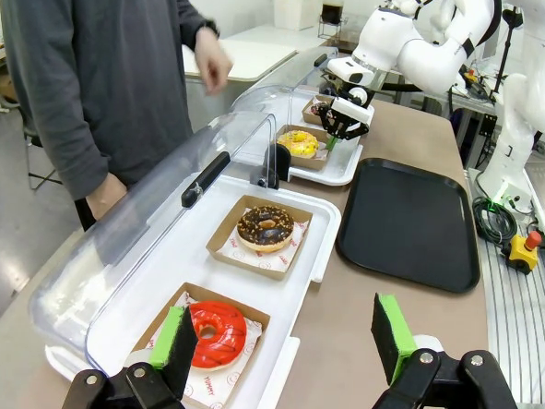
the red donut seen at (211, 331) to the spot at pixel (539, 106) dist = 35.4 inches
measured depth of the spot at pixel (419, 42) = 22.5 inches
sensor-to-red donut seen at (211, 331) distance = 15.5 inches
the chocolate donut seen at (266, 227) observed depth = 21.5 inches
